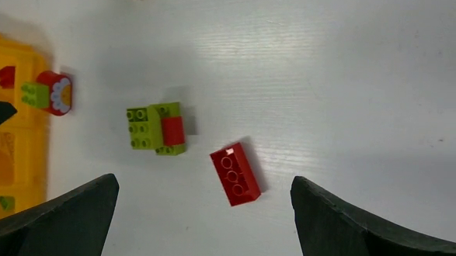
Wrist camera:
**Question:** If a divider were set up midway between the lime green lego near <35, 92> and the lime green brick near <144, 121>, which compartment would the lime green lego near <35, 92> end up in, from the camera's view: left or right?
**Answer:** Left.

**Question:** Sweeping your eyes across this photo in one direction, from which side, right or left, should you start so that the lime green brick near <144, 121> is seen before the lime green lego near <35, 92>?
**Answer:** Right.

